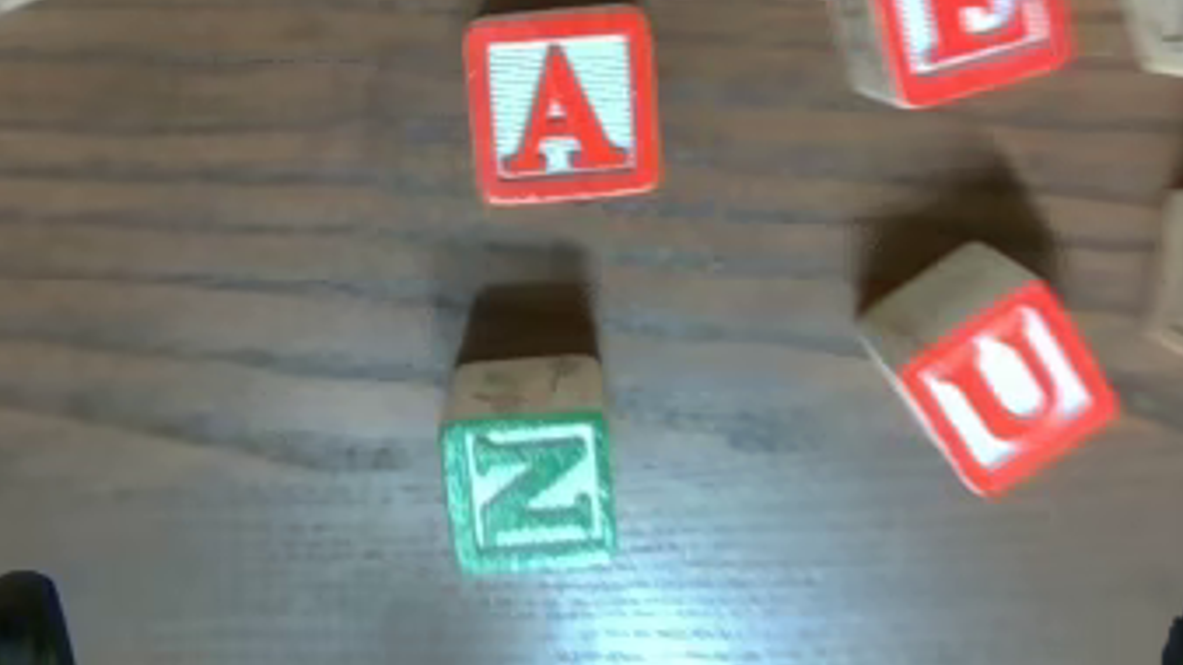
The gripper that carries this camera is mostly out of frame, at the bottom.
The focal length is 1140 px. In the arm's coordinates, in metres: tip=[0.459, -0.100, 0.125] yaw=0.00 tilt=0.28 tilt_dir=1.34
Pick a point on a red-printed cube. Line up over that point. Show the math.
Red-printed cube: at (568, 145)
Going straight down, the gripper lands at: (562, 292)
Gap right in the picture ≈ 0.000 m
Gap up in the picture ≈ 0.032 m
Picture right, in the arm's axes = (cos(yaw), sin(yaw)) = (cos(0.00), sin(0.00)) = (1.000, 0.000)
Picture up, in the arm's axes = (-sin(yaw), cos(yaw)) = (0.000, 1.000)
Move = gap right × picture right + gap up × picture up = 0.000 × (1.000, 0.000) + 0.032 × (0.000, 1.000) = (0.000, 0.032) m
Goal = tip + move = (0.459, -0.100) + (0.000, 0.032) = (0.459, -0.068) m
Distance to move = √(0.000² + 0.032²) = 0.032 m
Lined up already (within 0.02 m)? 0.032 ≥ 0.02, so no
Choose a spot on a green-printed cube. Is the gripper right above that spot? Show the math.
Green-printed cube: at (526, 418)
Going straight down, the gripper lands at: (562, 292)
Gap right in the picture ≈ -0.007 m
Gap up in the picture ≈ -0.016 m
Picture right, in the arm's axes = (cos(yaw), sin(yaw)) = (cos(0.00), sin(0.00)) = (1.000, 0.000)
Picture up, in the arm's axes = (-sin(yaw), cos(yaw)) = (0.000, 1.000)
Move = gap right × picture right + gap up × picture up = -0.007 × (1.000, 0.000) + (-0.016) × (0.000, 1.000) = (-0.007, -0.016) m
Goal = tip + move = (0.459, -0.100) + (-0.007, -0.016) = (0.452, -0.116) m
Distance to move = √((-0.007)² + (-0.016)²) = 0.017 m
Lined up (within 0.02 m)? 0.017 < 0.02, so yes
